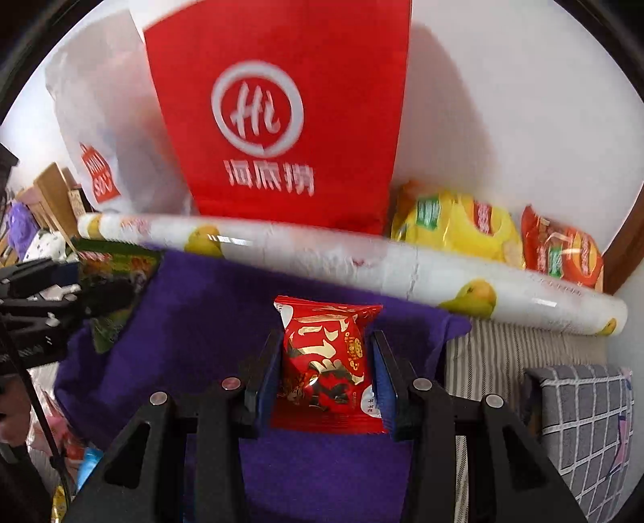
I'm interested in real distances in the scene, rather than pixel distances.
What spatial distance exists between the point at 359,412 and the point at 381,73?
0.621 ft

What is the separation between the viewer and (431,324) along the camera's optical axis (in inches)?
6.85

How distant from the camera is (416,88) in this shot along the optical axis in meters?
0.203

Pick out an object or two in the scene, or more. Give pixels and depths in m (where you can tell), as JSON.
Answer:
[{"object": "grey checked cushion", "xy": [584, 423]}, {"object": "orange-red snack bag", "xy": [564, 253]}, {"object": "red snack packet", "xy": [326, 362], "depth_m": 0.094}, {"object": "yellow snack bag", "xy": [455, 225], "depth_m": 0.232}]

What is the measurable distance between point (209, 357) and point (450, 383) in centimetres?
20.7

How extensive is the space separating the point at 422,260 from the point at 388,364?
123 mm

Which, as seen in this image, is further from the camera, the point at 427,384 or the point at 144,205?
the point at 144,205

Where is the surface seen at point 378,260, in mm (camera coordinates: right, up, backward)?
(40, 10, -190)

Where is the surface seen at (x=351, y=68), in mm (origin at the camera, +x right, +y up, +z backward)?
(16, 134, -120)

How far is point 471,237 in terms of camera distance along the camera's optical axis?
0.228 meters

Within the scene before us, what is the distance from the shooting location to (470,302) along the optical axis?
178 millimetres

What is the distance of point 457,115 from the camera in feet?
0.696

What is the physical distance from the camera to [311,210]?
22.7 centimetres

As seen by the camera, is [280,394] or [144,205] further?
[144,205]

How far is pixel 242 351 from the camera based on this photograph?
0.629ft

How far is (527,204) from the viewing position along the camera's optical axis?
0.259 meters

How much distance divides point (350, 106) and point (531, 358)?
0.938ft

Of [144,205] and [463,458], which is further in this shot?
[144,205]
